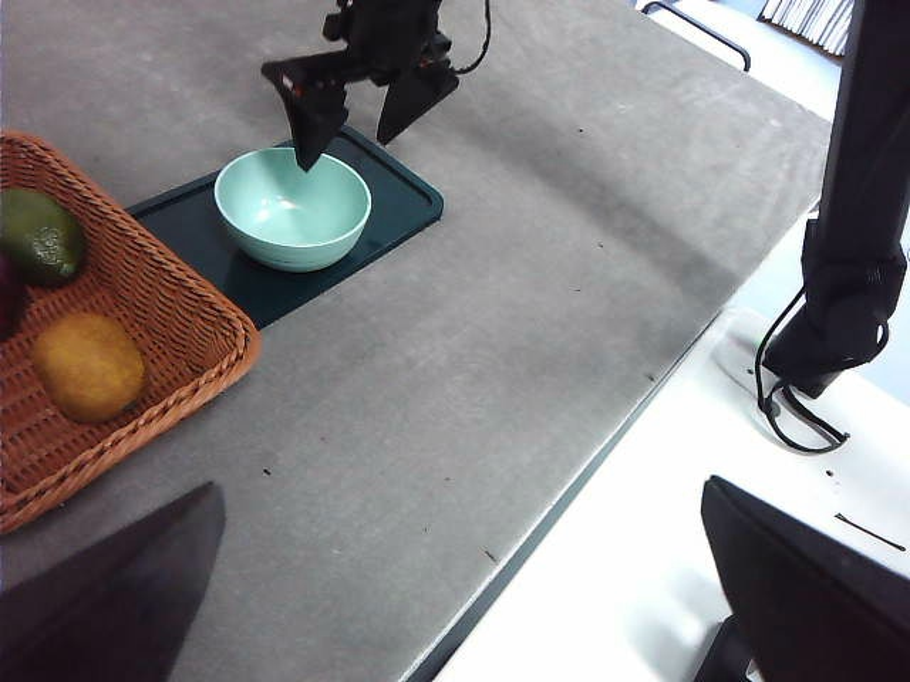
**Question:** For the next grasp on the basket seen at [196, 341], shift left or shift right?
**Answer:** Left

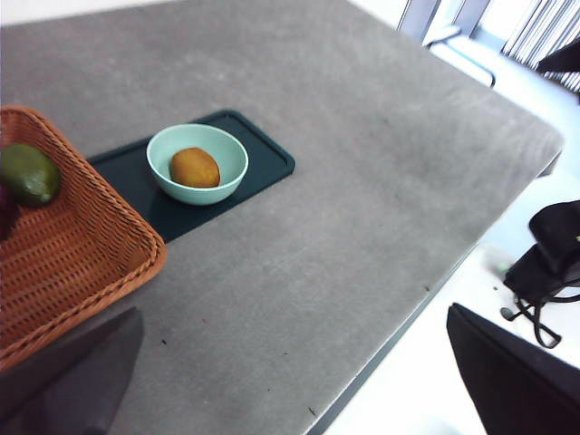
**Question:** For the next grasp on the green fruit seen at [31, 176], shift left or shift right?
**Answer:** Left

